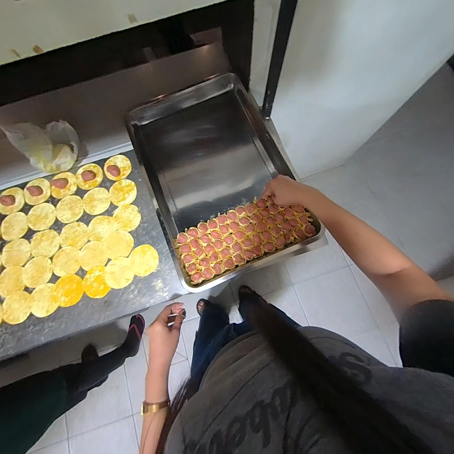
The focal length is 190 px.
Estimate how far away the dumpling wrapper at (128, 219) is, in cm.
57.0
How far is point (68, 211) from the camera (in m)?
0.579
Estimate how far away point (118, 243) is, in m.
0.549
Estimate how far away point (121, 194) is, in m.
0.587
